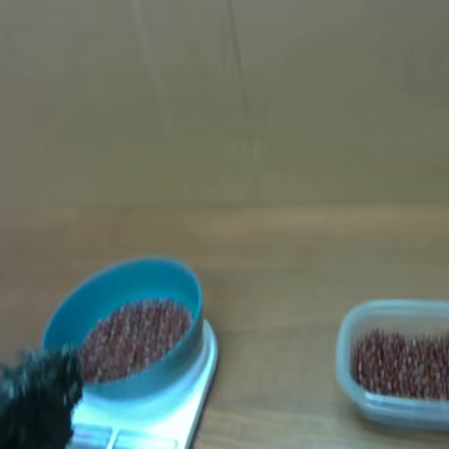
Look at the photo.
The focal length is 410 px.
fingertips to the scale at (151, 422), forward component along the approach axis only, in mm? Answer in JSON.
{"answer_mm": 215}
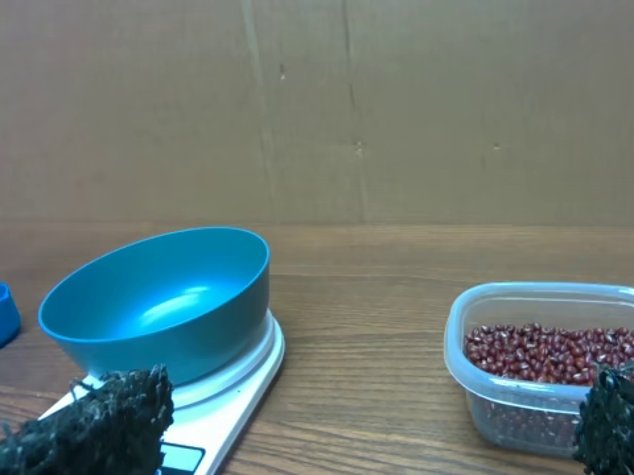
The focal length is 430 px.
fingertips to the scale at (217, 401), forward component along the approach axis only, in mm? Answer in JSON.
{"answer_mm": 161}
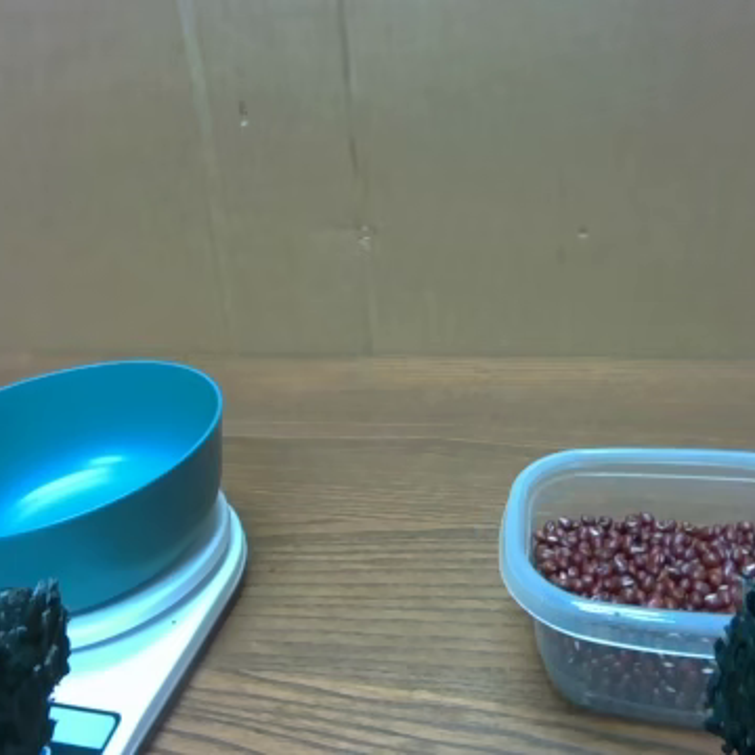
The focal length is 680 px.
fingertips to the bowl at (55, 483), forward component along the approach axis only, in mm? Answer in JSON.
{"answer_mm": 262}
